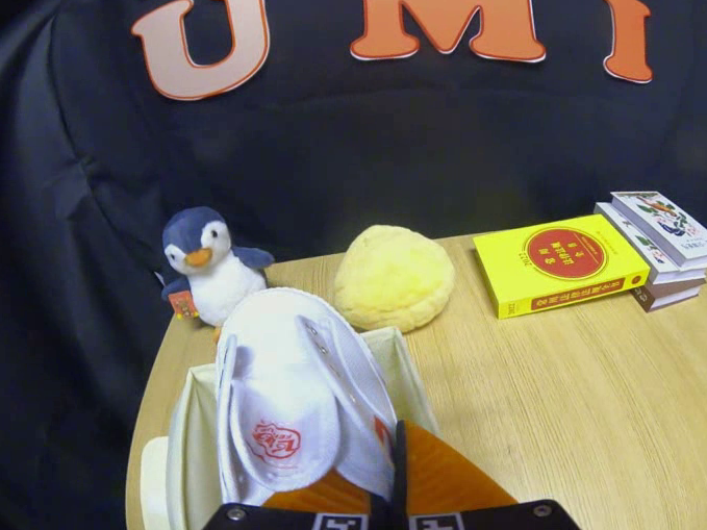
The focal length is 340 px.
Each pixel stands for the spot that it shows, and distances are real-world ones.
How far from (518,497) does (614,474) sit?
12.1 cm

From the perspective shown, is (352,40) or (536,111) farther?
(536,111)

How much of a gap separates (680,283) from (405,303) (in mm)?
478

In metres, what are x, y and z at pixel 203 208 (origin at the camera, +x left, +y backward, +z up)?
(0.214, -0.449, 0.093)

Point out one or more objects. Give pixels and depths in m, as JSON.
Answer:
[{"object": "light wood-grain worktop", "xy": [627, 418], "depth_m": 0.270}, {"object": "fluffy pale-yellow dome-shaped cushion", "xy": [393, 291], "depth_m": 0.407}, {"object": "red round emblem", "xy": [559, 263], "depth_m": 0.451}, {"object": "soft white fabric slipper", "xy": [299, 397], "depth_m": 0.126}]

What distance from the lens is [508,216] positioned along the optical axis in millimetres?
677

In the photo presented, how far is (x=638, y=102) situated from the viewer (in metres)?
0.455

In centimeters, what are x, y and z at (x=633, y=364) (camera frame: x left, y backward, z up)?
(-37.5, -32.6, -15.0)

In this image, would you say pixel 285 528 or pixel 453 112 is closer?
pixel 285 528

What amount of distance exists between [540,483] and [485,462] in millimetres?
71

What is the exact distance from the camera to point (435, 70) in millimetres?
494

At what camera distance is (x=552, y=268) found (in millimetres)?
449

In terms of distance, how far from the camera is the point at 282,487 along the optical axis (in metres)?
0.089

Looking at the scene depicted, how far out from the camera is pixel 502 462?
11.03 inches

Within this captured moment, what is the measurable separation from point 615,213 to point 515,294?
348mm

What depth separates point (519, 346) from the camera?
1.336ft

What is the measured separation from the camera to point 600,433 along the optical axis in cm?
26.9

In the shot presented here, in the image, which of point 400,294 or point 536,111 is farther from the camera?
point 536,111
